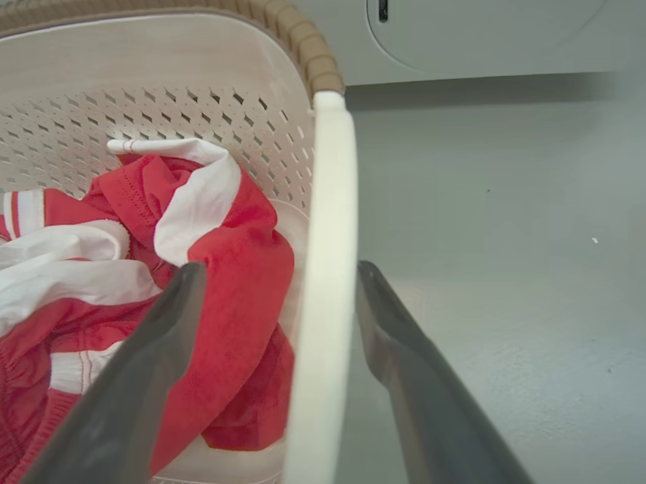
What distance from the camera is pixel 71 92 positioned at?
196mm

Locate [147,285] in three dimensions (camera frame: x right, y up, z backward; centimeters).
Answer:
(-8.9, -2.2, -18.1)

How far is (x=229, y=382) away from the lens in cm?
15.0

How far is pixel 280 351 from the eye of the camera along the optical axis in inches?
6.73

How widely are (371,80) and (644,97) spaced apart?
5.88 inches

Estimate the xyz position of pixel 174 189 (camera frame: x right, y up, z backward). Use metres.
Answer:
(-0.077, 0.027, -0.188)

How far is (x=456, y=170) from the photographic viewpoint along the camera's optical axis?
8.74 inches

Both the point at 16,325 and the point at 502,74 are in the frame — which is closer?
the point at 16,325

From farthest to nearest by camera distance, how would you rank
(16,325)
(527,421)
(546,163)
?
(546,163) → (527,421) → (16,325)

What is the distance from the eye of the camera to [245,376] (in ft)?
0.505

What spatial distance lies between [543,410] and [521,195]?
0.109m

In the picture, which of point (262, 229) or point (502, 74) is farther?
point (502, 74)

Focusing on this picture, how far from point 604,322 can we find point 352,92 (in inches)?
7.64

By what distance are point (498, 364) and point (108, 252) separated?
0.647 feet

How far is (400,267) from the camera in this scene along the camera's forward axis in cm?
21.1

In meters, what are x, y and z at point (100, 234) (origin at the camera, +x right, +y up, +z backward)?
(-0.106, 0.004, -0.168)

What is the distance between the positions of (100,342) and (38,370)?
0.028m

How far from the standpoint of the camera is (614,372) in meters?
0.173

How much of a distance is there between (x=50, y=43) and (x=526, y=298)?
0.878 ft

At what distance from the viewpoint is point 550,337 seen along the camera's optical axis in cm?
18.4

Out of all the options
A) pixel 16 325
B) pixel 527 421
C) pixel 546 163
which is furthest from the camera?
pixel 546 163

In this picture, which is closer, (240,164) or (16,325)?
(16,325)

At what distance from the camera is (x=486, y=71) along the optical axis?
0.785ft
